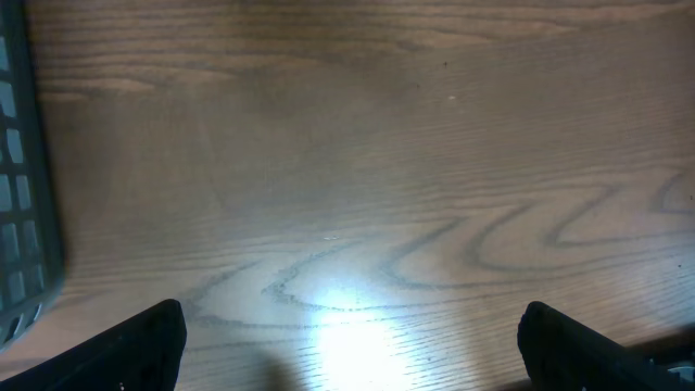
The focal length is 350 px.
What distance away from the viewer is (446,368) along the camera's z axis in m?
0.380

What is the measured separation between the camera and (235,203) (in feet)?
1.131

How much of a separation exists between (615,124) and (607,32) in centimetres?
10.3

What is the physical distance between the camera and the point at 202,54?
336mm

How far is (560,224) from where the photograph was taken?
391 millimetres

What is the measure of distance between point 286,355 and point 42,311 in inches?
8.49

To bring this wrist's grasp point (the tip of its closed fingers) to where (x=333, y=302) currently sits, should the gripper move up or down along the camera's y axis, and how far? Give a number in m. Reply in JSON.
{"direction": "down", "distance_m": 0.074}

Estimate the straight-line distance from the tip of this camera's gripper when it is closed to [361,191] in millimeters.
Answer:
268

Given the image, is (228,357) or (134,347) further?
(228,357)

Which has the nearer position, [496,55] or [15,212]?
[15,212]

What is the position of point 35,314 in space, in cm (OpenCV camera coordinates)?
(-25.7, 9.6, 28.5)

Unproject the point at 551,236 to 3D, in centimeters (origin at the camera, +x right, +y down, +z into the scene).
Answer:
(22.4, 4.3, 39.0)

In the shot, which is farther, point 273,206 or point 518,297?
point 518,297

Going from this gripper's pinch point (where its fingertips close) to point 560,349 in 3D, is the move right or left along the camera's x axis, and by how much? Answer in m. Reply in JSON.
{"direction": "right", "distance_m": 0.047}

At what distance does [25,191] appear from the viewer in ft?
0.915

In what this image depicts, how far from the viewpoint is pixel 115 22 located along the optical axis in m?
0.324

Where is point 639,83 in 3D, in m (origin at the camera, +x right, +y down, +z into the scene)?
(0.330, -0.130, 0.398)

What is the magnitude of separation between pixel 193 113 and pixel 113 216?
0.405ft

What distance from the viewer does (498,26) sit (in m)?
0.373

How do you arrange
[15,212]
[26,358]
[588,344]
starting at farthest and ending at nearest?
[26,358]
[15,212]
[588,344]

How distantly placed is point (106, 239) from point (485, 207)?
0.380 meters

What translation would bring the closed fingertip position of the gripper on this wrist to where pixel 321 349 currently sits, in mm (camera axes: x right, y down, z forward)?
(-28, 122, 266)

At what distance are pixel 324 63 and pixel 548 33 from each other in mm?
249

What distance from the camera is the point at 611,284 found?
40.2cm

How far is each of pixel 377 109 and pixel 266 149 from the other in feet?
0.388

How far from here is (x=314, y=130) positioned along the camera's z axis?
0.352m

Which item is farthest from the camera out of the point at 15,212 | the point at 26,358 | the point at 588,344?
the point at 26,358
